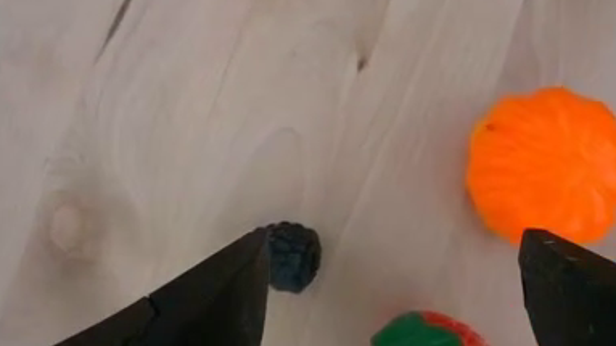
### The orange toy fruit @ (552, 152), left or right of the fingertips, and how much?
5.0cm right

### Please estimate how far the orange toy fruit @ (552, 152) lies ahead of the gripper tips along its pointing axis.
4.0cm

